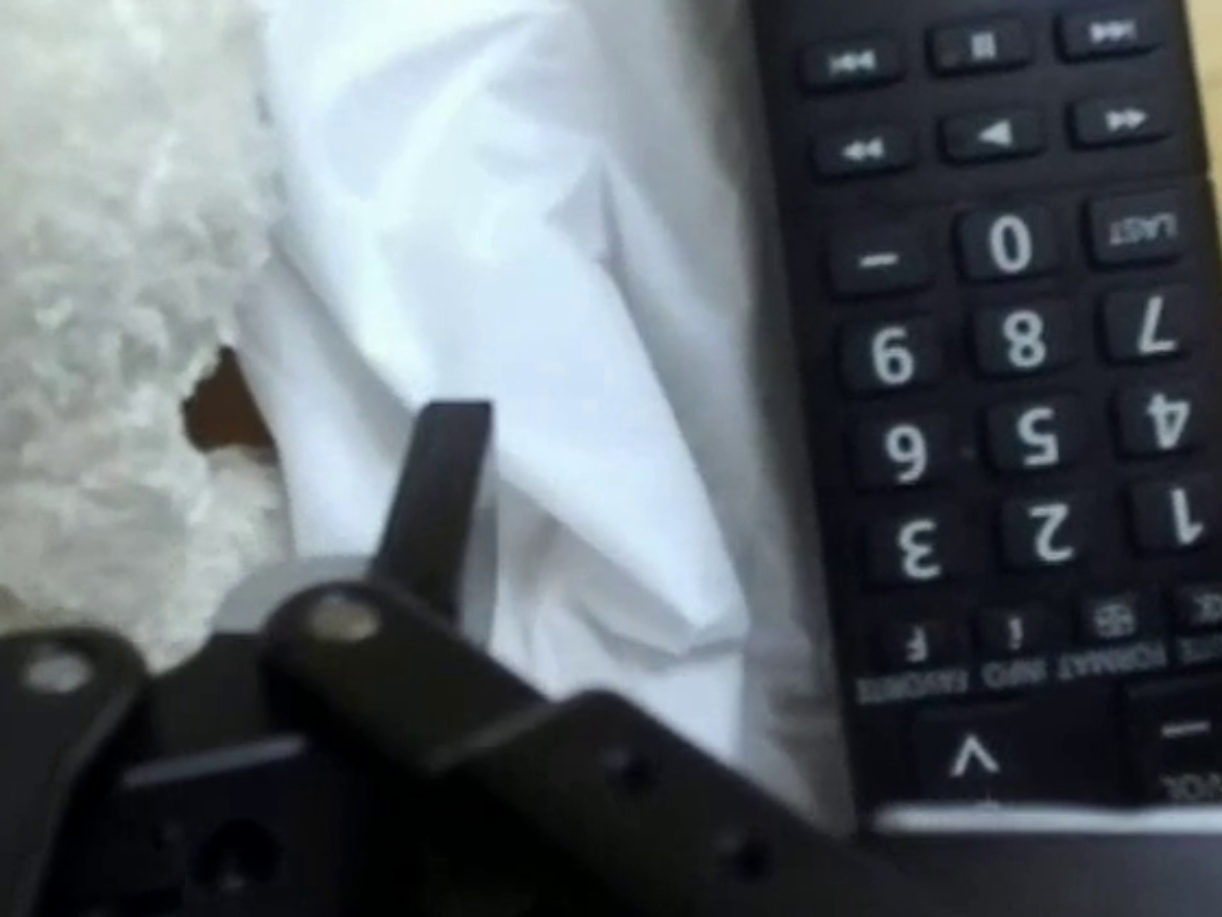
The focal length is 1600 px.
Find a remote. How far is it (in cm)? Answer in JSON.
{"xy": [1055, 632], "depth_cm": 17.3}
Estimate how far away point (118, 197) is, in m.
0.14
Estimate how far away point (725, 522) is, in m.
0.19
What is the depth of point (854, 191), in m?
0.18
